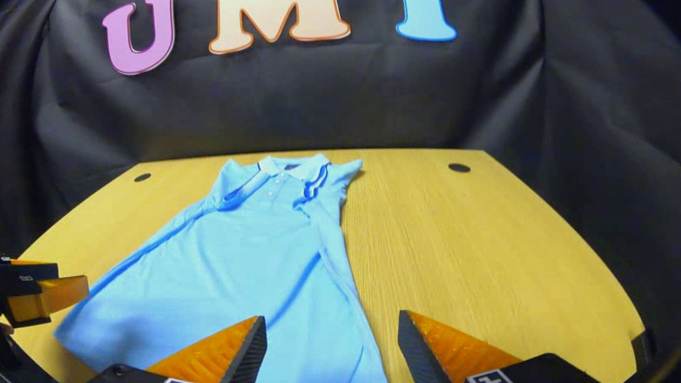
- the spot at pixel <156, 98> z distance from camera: 58.0 cm.
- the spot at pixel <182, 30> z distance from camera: 49.5 cm.
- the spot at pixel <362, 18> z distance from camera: 54.8 cm.
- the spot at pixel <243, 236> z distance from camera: 37.6 cm.
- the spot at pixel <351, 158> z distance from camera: 66.3 cm.
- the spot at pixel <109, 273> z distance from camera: 27.0 cm.
